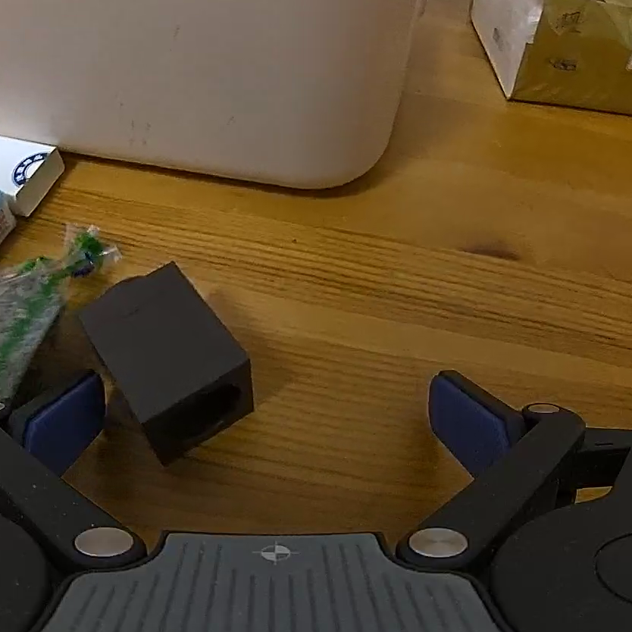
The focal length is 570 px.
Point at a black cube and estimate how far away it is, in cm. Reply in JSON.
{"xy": [167, 358], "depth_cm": 13.6}
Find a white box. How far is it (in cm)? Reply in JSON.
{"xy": [7, 161], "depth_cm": 21.2}
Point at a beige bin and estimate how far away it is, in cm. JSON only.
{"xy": [129, 32], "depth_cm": 16.5}
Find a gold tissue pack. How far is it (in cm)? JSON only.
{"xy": [606, 40], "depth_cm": 22.8}
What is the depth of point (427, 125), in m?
0.251
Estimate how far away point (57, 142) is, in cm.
21.9
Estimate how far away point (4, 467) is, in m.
0.070
